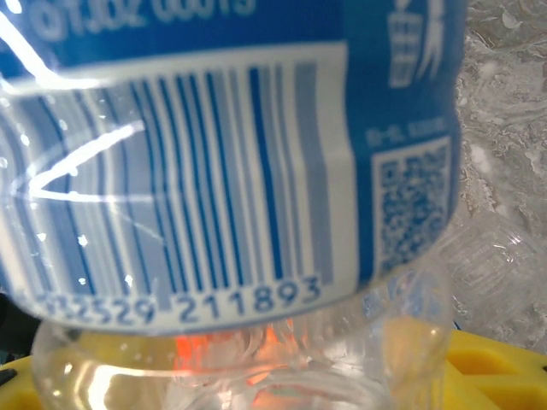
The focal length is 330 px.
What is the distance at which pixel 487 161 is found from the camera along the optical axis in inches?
11.88

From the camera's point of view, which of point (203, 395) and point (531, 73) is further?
point (531, 73)

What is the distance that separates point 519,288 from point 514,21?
293mm

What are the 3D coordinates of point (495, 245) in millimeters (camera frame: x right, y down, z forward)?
(179, 33, 269)

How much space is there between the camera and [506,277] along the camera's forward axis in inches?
10.08

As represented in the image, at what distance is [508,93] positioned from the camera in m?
0.324

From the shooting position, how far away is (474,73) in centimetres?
34.8

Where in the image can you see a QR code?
(413, 201)

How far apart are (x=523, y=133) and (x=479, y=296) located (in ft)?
0.518

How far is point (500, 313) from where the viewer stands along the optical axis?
0.247 m

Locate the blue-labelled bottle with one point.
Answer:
[239, 171]

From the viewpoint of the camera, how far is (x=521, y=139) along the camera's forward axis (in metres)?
0.299

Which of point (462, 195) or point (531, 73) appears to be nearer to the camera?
point (462, 195)

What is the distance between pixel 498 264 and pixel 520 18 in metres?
0.281

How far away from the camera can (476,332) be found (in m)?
0.247

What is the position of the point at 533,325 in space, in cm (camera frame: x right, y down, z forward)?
(18.5, 8.6, 23.6)

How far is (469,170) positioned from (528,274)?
10.1 centimetres

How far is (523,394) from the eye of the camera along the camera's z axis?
0.057 metres
